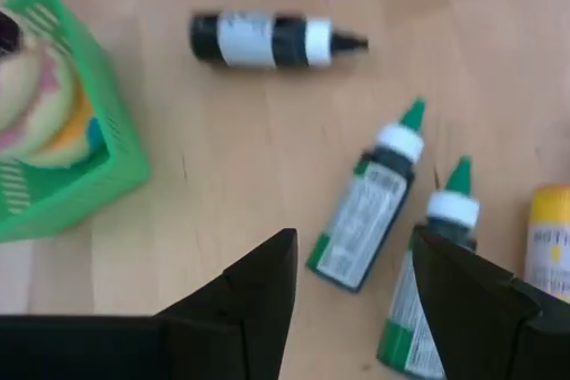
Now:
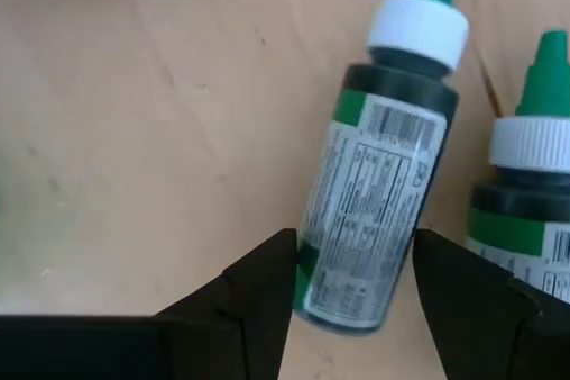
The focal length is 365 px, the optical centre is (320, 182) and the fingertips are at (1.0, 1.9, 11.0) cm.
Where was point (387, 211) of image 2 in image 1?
[370, 220]
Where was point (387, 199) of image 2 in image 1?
[371, 214]
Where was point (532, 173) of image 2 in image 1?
[445, 222]
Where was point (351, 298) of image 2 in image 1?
[343, 264]
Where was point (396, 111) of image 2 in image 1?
[382, 173]
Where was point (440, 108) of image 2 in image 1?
[404, 176]
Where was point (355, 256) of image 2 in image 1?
[349, 239]
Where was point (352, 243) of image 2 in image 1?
[349, 232]
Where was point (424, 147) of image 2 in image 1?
[393, 193]
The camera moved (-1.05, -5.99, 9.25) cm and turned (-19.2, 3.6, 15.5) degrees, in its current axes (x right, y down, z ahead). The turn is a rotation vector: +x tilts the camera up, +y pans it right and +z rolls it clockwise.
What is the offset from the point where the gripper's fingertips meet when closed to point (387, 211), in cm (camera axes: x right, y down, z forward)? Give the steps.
Same point in image 1: (370, 220)
Lens distortion: small
Without the rotation = (370, 220) rotated by (19.2, -3.6, -15.5) degrees = (340, 86)
Parallax in y = 86 - 211 = -125 px
Pixels from centre = 86 - 182 = -96 px
Depth = (focal length · move down - pixels from centre · move ahead) / parallax = (365 · (-5.99) - (-96) · 9.25) / (-125) = (-2186.35 - (-888)) / (-125) = -1298.35 / (-125) = 10.4 cm
Right of the camera = (x - centre x) · depth / focal length = (387 - 320) · 10.4 / 365 = 1.9 cm
Down from the camera = (y - centre y) · depth / focal length = (211 - 182) · 10.4 / 365 = 0.8 cm
From the fingertips = (right, down, depth) - fingertips = (1.9, 0.8, 10.4) - (1.0, 1.9, 11.0) = (0.9, -1.1, -0.6) cm
Between the fingers? maybe
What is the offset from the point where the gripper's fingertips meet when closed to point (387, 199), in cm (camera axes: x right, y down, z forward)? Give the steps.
Same point in image 1: (371, 214)
Lens distortion: small
Without the rotation = (371, 214) rotated by (19.2, -3.6, -15.5) degrees = (339, 79)
Parallax in y = 79 - 199 = -120 px
Pixels from centre = 79 - 182 = -103 px
Depth = (focal length · move down - pixels from centre · move ahead) / parallax = (365 · (-5.99) - (-103) · 9.25) / (-120) = (-2186.35 - (-952.75)) / (-120) = -1233.6 / (-120) = 10.3 cm
Right of the camera = (x - centre x) · depth / focal length = (387 - 320) · 10.3 / 365 = 1.9 cm
Down from the camera = (y - centre y) · depth / focal length = (199 - 182) · 10.3 / 365 = 0.5 cm
From the fingertips = (right, down, depth) - fingertips = (1.9, 0.5, 10.3) - (1.0, 1.9, 11.0) = (0.9, -1.4, -0.7) cm
Between the fingers? maybe
